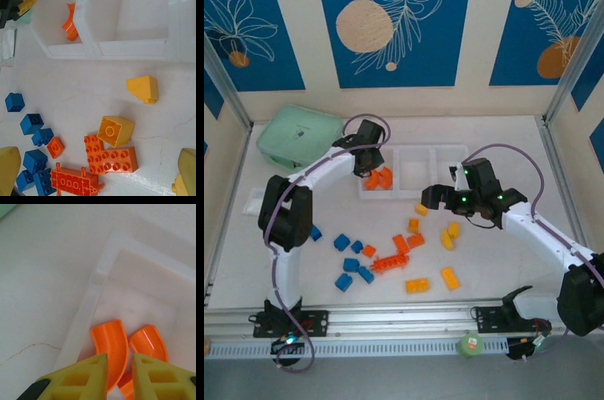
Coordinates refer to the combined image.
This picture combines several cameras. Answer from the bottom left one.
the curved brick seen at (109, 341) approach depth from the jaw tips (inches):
2.0
